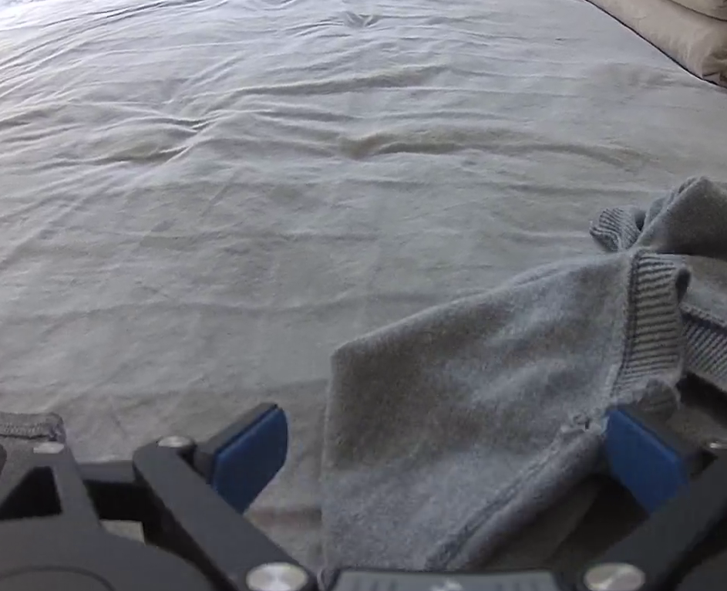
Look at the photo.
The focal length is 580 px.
- 73 centimeters — is the bed sheet at (x=220, y=133) closer than that to the camera?
a: Yes
b: No
- a
- which is nearer, point (x=230, y=265) or point (x=671, y=406)
a: point (x=671, y=406)
b: point (x=230, y=265)
- a
- Tell me the distance from the camera to point (x=319, y=463).
a: 15.1 centimeters
b: 22.7 centimeters
- b
- What's the depth to point (x=143, y=439)?
a: 13.8 centimeters
b: 23.5 centimeters
- b
- point (x=17, y=439) further from lens than point (x=244, y=315)
a: No
b: Yes
- a
- What is the distance between the camera and point (x=466, y=471)?
a: 7.0 centimeters
b: 19.0 centimeters
c: 11.5 centimeters
- b
